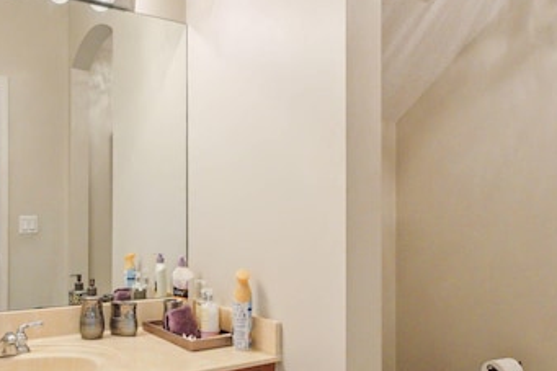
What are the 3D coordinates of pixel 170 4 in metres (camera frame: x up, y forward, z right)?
(0.73, 2.03, -0.45)

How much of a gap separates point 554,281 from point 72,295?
189 cm

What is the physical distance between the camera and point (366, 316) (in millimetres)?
1353

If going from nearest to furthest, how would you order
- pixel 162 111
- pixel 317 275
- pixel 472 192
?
pixel 317 275
pixel 162 111
pixel 472 192

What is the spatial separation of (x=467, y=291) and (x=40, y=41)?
212cm

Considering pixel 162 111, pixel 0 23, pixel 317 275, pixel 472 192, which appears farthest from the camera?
pixel 472 192

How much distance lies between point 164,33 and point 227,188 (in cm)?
75

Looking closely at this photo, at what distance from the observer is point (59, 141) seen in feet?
5.89

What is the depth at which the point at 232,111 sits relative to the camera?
5.74 ft

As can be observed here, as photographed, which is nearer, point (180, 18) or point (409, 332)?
point (180, 18)

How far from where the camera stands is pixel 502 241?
2291mm

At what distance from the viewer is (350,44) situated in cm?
137

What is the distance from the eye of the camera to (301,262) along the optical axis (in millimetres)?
1437

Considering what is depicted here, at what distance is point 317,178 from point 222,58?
685mm

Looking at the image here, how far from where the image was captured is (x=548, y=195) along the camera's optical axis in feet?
7.11

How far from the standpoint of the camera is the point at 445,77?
252cm

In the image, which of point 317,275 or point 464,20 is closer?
point 317,275

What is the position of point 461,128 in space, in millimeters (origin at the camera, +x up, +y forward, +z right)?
(249, 2459, 815)

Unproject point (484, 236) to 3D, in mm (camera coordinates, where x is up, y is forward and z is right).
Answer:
(-239, 2356, 897)

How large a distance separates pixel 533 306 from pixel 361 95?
4.45 feet

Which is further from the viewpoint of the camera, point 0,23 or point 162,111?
point 162,111

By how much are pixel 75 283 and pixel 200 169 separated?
25.6 inches

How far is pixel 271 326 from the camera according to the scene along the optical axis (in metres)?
1.50
